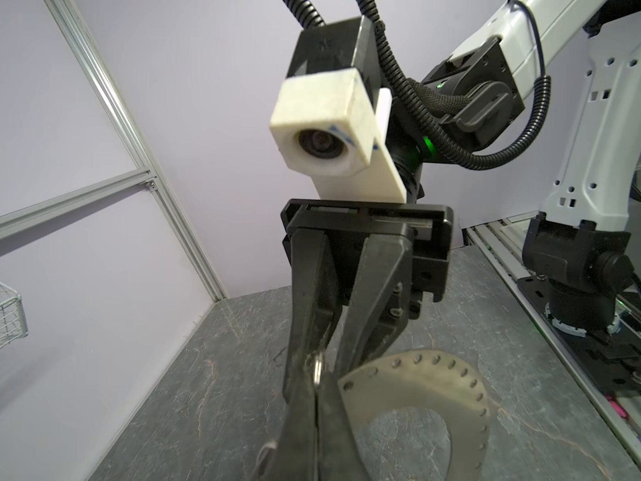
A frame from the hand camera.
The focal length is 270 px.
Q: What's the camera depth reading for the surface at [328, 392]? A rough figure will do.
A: It's roughly 83 mm from the lens.
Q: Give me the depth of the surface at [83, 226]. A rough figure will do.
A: The surface at [83, 226] sits about 538 mm away.
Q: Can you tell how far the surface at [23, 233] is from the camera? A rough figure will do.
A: The surface at [23, 233] sits about 445 mm away.
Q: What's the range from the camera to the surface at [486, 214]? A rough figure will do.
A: The surface at [486, 214] sits about 676 mm away.
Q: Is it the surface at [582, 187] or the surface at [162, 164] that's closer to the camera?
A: Looks like the surface at [582, 187].
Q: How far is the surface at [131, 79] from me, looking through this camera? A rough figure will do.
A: Around 634 mm.
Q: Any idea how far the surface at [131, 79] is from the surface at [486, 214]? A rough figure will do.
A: They're about 920 mm apart.
